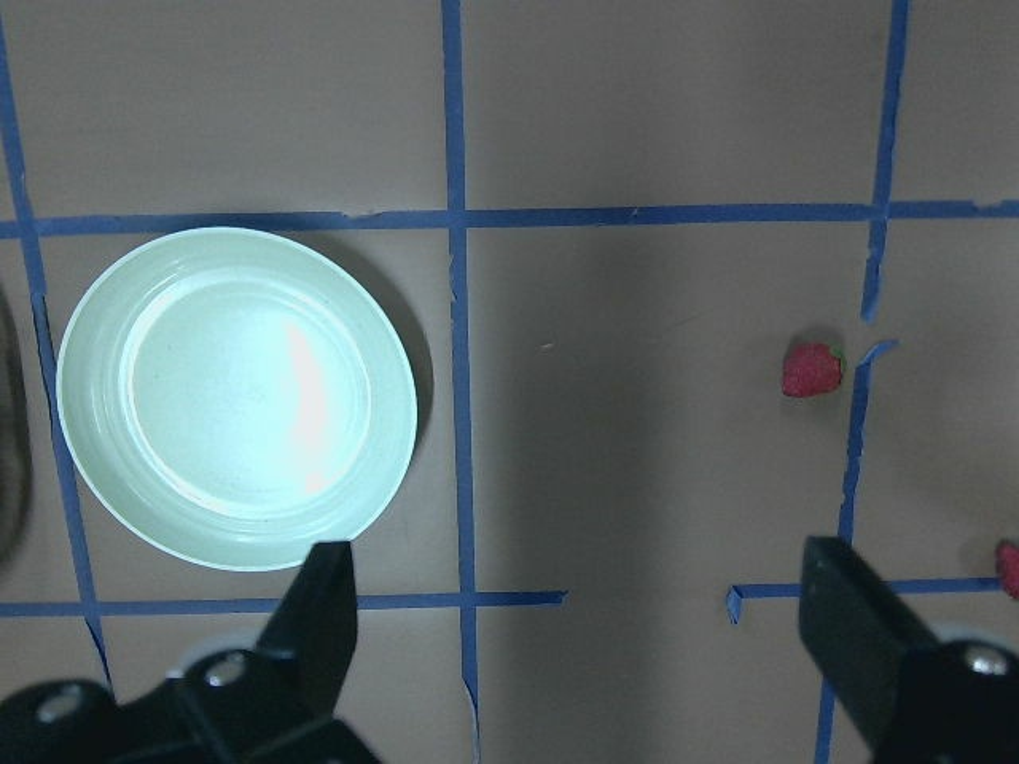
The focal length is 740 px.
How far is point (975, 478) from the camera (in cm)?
46.7
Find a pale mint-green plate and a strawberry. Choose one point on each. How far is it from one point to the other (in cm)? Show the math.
Pale mint-green plate: at (239, 406), depth ≈ 43.8 cm
Strawberry: at (812, 370), depth ≈ 41.7 cm
Difference across the image ≈ 33.0 cm
Depth difference = 43.8 - 41.7 = 2.1 cm
Total distance = sqrt(difference across the image^2 + depth difference^2) = sqrt(33.0^2 + 2.1^2) = 33.1 cm
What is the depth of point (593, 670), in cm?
49.1
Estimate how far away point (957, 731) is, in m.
0.085
